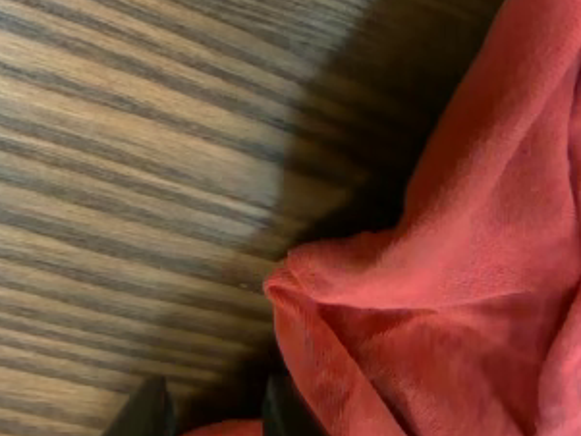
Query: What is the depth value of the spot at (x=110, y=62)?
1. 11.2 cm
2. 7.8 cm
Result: 1
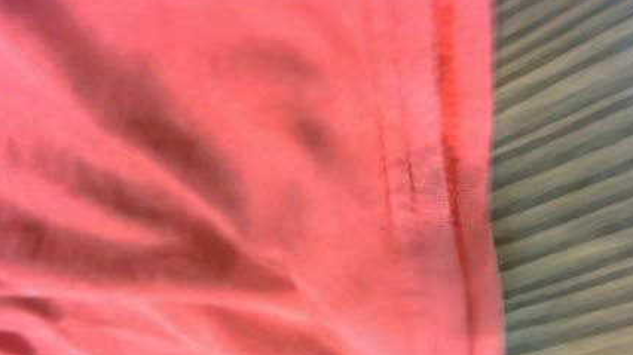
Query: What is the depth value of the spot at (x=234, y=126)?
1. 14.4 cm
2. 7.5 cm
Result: 1
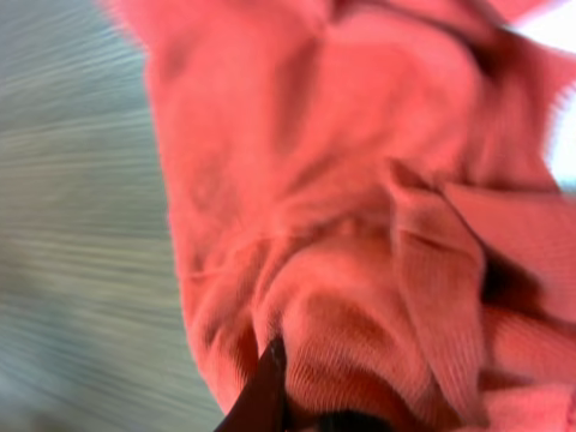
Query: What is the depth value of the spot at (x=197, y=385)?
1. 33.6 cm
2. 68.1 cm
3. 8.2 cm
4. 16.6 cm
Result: 4
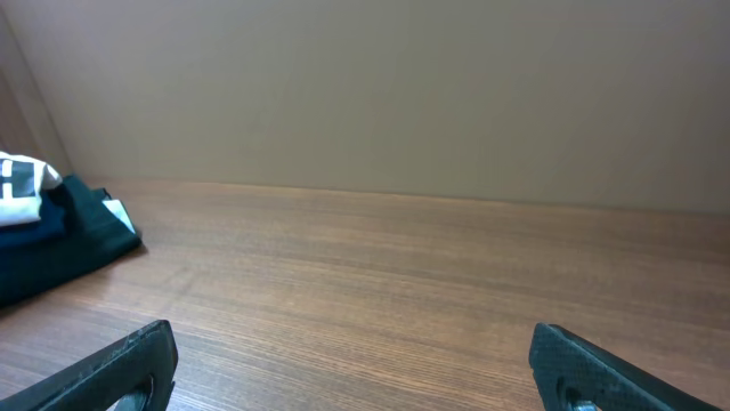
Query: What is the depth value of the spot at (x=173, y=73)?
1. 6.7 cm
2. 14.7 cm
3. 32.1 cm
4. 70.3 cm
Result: 4
